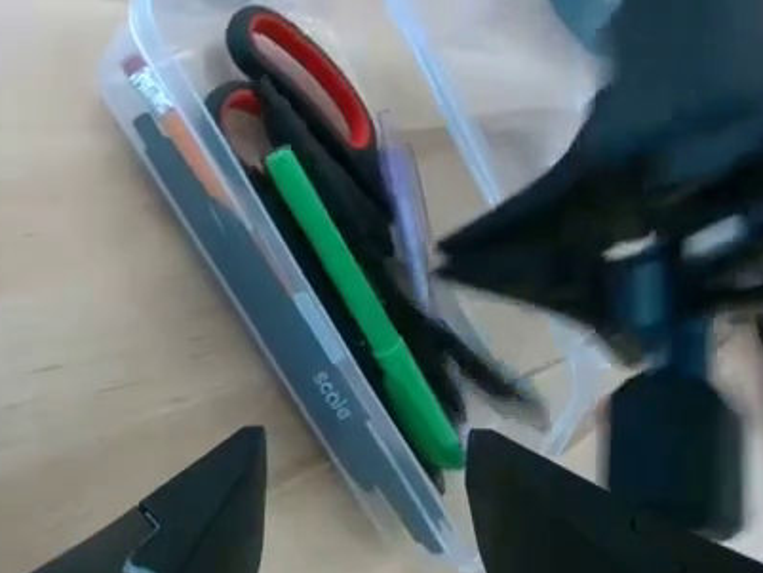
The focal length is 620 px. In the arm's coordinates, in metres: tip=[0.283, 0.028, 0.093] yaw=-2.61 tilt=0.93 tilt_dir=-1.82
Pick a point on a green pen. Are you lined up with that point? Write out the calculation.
Green pen: pixel (354, 311)
Where the gripper would land, going straight down: (126, 476)
Gap right in the image ≈ 0.056 m
Gap up in the image ≈ 0.053 m
Image right, in the arm's axes = (cos(yaw), sin(yaw)) = (cos(-2.61), sin(-2.61)) = (-0.862, -0.507)
Image up, in the arm's axes = (-sin(yaw), cos(yaw)) = (0.507, -0.862)
Move = gap right * image right + gap up * image up = 0.056 * (-0.862, -0.507) + 0.053 * (0.507, -0.862) = (-0.021, -0.074) m
Goal = tip + move = (0.283, 0.028) + (-0.021, -0.074) = (0.262, -0.046) m
Distance to move = sqrt((-0.021)^2 + (-0.074)^2) = 0.077 m
Lined up (within 0.02 m)? 0.077 >= 0.02, so no
